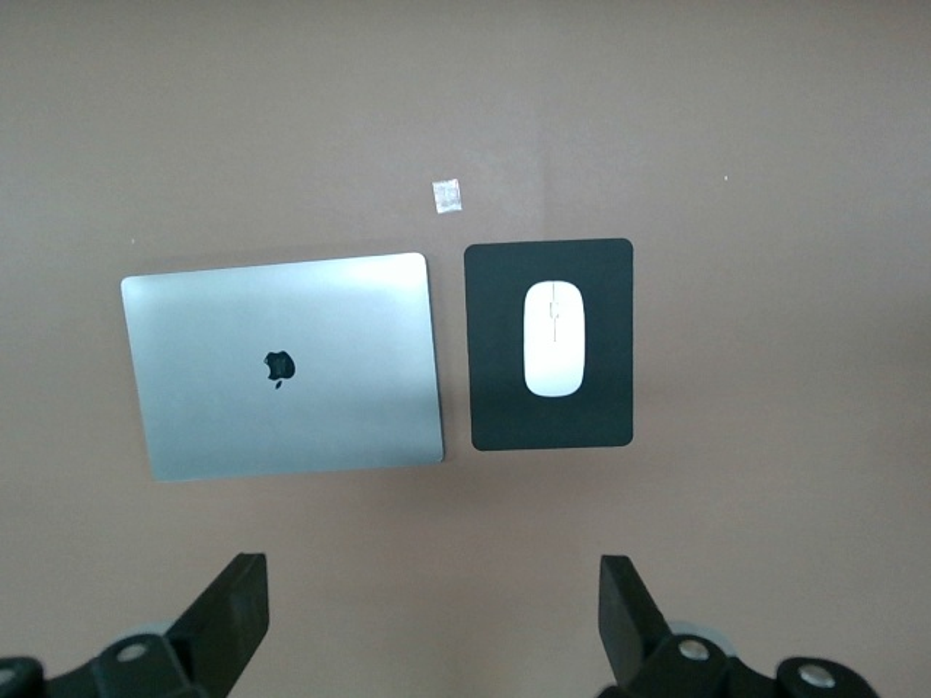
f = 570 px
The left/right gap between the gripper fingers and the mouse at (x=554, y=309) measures 92 millimeters to the right.
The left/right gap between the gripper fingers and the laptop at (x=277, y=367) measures 181 millimeters to the left.
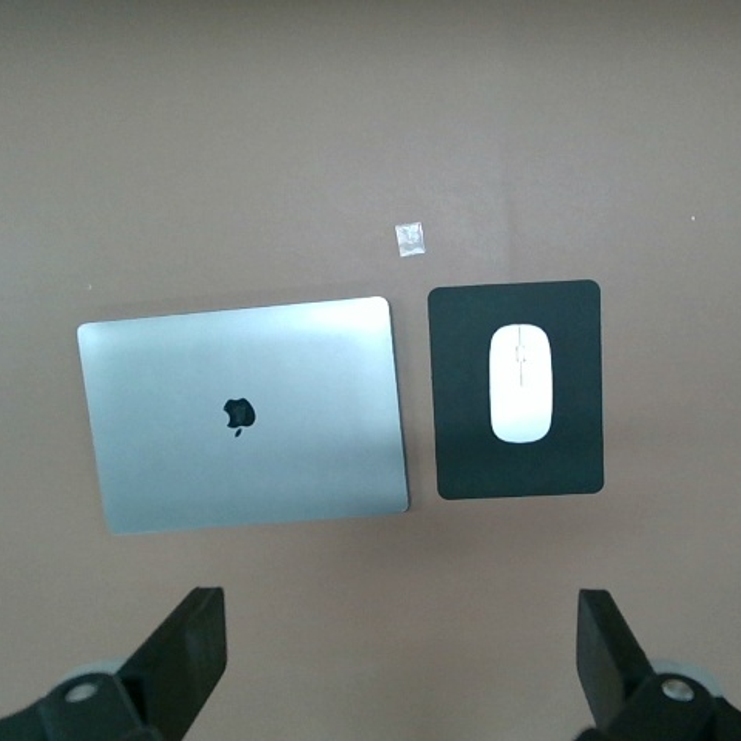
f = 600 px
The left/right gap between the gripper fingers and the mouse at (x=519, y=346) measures 85 millimeters to the right.
